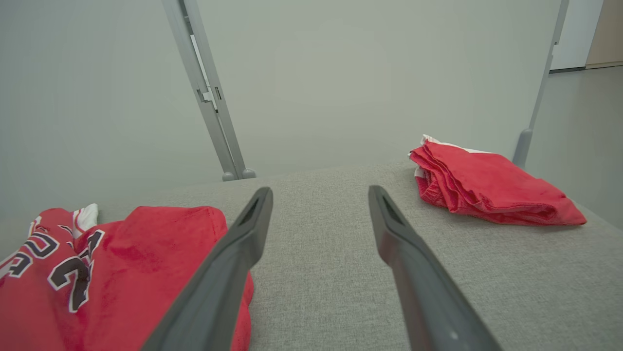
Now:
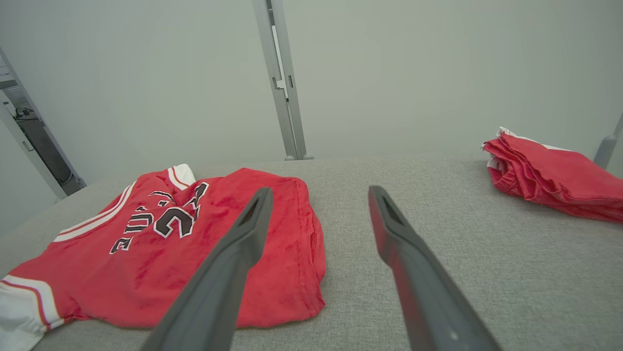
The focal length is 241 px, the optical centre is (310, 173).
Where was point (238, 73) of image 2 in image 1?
[157, 85]
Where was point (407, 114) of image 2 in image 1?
[343, 121]
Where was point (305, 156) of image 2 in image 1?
[245, 171]
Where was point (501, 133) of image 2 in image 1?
[425, 141]
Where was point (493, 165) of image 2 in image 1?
[420, 173]
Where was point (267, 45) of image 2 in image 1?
[187, 54]
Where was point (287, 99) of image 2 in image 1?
[216, 110]
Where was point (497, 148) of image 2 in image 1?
[422, 157]
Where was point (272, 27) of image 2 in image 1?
[191, 36]
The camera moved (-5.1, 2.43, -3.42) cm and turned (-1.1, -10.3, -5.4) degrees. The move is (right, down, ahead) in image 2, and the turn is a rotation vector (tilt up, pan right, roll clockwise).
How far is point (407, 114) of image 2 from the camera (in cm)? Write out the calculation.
Same point in image 1: (343, 121)
Lens distortion: small
Corrected for the turn = (343, 121) rotated by (1.1, 10.3, 5.4) degrees = (394, 119)
Disparity in x = 394 - 407 = -13 px
Pixels from centre = 394 - 310 = 84 px
Depth = (focal length · move right - pixels from centre · move ahead) / disparity = (241 · (-5.1) - 84 · (-3.42)) / (-13) = (-1229.1 - (-287.28)) / (-13) = -941.82 / (-13) = 72.4 cm
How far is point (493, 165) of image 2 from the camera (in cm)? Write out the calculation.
Same point in image 1: (420, 173)
Lens distortion: small
Corrected for the turn = (420, 173) rotated by (1.1, 10.3, 5.4) degrees = (477, 182)
Disparity in y = 182 - 165 = 17 px
Pixels from centre = 182 - 173 = 9 px
Depth = (focal length · move down - pixels from centre · move ahead) / disparity = (241 · 2.43 - 9 · (-3.42)) / 17 = (585.63 - (-30.78)) / 17 = 616.41 / 17 = 36.3 cm
